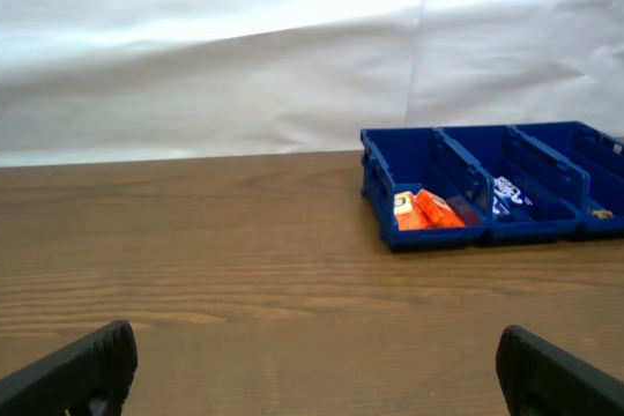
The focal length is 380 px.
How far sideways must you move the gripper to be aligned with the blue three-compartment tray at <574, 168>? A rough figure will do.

Estimate: 10 in to the right.

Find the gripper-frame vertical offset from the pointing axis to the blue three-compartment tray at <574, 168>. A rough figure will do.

For the arm to point straight at the blue three-compartment tray at <574, 168>, its up/down shift in the gripper's frame is 2 in down.

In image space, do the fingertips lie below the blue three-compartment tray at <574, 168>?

Yes.

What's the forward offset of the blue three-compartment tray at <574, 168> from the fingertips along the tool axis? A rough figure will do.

The blue three-compartment tray at <574, 168> is 12 in ahead.

